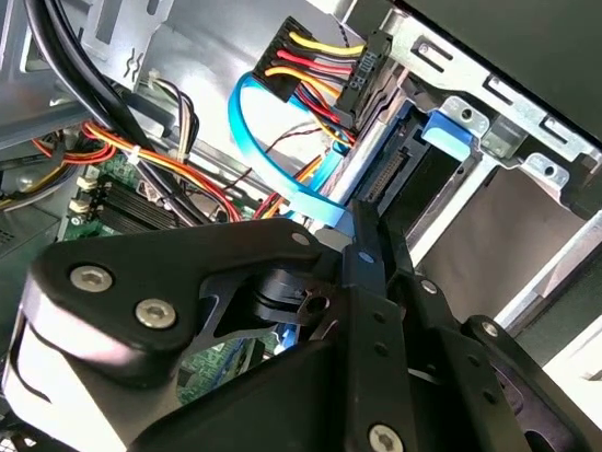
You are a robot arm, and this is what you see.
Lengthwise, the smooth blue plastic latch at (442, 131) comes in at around 1.6 centimeters.
